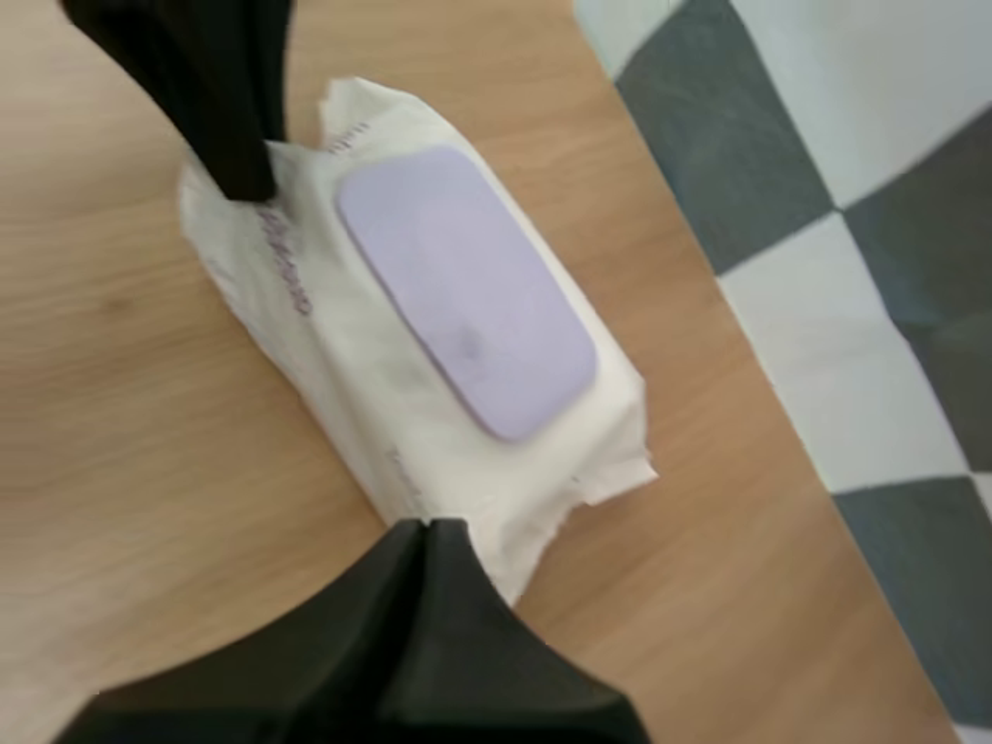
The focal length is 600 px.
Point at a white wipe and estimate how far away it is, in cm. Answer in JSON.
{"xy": [284, 262], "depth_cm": 21.1}
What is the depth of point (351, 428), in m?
0.23
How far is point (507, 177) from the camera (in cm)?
34.8
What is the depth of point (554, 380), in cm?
23.4
